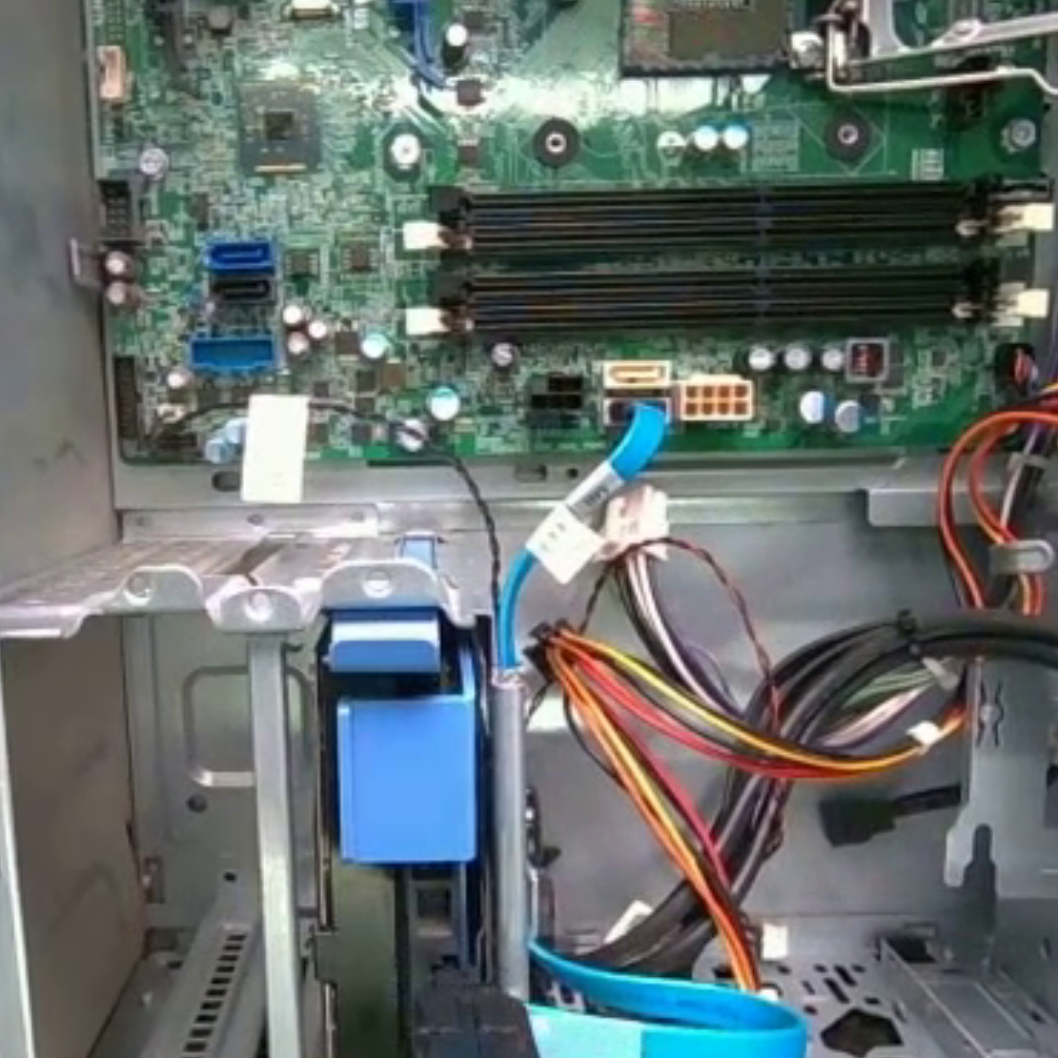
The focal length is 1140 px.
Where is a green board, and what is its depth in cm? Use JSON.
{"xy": [333, 72], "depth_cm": 29.1}
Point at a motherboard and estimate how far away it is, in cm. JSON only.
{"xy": [487, 178], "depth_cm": 29.4}
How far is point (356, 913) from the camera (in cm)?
18.3
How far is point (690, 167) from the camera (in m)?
0.292
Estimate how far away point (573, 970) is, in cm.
23.6
